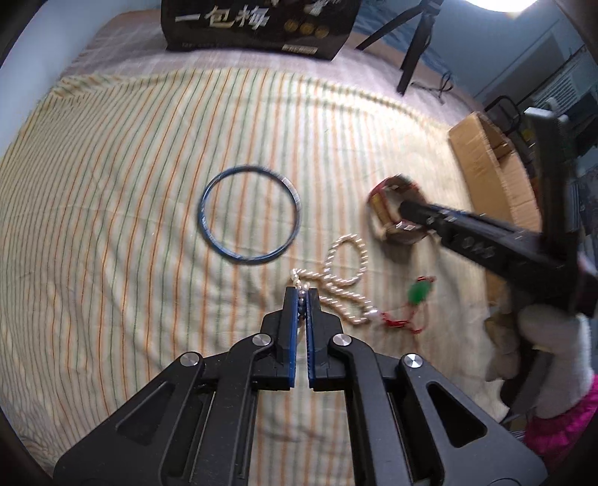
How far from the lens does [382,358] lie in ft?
0.220

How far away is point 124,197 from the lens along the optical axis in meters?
0.126

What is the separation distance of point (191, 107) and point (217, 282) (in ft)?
0.490

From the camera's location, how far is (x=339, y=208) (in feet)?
0.574

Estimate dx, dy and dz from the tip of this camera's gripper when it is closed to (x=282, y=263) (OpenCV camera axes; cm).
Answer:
(-1.1, -1.7, 1.9)

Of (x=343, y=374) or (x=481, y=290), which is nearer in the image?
(x=343, y=374)

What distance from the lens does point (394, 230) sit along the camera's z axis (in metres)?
0.167

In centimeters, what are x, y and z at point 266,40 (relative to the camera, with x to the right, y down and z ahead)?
(-4.1, -24.0, 20.6)

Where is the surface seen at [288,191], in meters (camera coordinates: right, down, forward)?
(-0.008, -0.032, 0.166)

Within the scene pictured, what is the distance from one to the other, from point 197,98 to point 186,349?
0.657 feet

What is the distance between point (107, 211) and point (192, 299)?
89 mm

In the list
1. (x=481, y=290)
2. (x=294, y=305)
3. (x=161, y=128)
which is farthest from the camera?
(x=481, y=290)

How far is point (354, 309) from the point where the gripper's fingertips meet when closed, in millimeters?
49

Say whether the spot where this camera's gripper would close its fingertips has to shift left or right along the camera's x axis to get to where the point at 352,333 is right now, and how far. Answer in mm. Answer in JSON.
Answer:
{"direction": "right", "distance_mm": 37}

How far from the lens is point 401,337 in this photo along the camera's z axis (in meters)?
0.158

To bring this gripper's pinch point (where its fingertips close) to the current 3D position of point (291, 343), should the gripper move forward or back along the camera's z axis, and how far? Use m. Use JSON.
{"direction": "back", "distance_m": 0.057}

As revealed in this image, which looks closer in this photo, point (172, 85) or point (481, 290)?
point (172, 85)

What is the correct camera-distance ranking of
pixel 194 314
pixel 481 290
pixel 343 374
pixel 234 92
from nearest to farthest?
1. pixel 343 374
2. pixel 194 314
3. pixel 234 92
4. pixel 481 290

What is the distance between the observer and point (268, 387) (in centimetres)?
6.2

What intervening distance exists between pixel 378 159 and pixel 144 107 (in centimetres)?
22.6

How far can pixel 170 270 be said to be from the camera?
12.6 centimetres

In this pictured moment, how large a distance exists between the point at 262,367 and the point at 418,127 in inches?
12.22

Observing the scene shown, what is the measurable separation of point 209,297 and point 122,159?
126 mm

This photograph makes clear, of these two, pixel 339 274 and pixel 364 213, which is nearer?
pixel 339 274

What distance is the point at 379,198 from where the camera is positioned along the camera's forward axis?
17.1 centimetres

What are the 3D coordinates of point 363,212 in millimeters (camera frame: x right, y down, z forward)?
(51, -19, 180)

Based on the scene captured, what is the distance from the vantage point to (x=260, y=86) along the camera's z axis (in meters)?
0.191
